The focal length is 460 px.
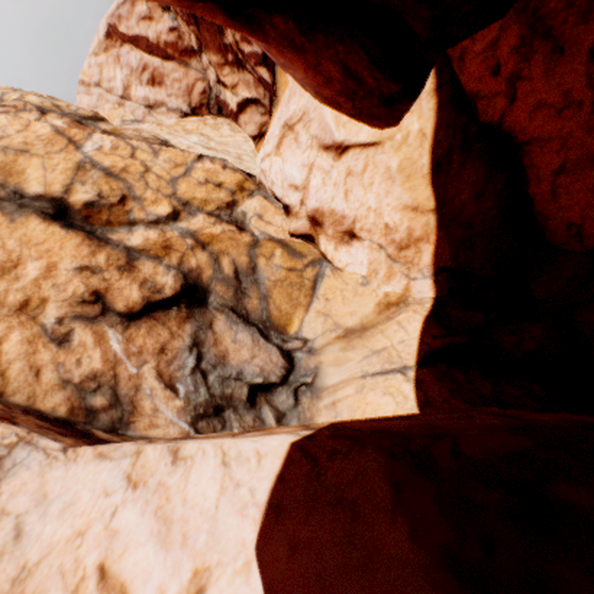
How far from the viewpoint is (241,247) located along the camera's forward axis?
1599cm

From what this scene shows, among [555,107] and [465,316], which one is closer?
[555,107]

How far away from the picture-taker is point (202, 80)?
2882 centimetres

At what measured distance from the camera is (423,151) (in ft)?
46.0

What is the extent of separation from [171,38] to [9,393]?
24.8m

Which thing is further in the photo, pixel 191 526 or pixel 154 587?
pixel 191 526

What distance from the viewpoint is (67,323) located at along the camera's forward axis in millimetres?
12870

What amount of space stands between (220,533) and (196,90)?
3013cm

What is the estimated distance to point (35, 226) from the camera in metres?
13.8

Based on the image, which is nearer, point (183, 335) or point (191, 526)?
point (191, 526)

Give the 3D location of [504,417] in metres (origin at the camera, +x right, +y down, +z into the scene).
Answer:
(2.12, 1.24, 5.32)

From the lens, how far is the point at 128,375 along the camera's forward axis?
42.3 ft

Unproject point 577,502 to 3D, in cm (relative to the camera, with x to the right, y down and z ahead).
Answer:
(196, 145, 377)

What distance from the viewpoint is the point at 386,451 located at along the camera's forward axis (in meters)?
4.79

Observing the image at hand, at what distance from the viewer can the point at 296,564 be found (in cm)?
437

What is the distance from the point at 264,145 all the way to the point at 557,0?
32.0 feet

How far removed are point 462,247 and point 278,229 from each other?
20.3ft

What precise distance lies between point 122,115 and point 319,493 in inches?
1402

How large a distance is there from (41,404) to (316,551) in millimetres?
9853

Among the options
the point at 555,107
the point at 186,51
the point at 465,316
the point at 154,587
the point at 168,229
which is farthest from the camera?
the point at 186,51

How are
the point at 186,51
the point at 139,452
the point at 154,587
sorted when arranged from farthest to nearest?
the point at 186,51, the point at 139,452, the point at 154,587

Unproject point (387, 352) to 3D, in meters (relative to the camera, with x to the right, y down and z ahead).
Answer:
(2.42, 1.51, 13.62)

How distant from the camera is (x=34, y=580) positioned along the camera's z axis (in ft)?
19.6
